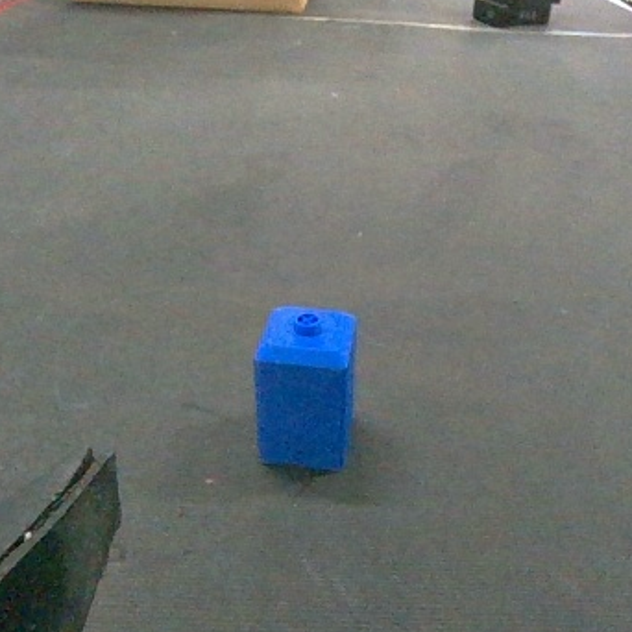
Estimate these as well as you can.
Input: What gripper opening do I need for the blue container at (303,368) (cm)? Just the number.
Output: 4.7
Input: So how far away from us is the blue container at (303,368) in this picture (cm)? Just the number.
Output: 35.2
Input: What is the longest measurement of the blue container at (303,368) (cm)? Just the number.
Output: 8.1
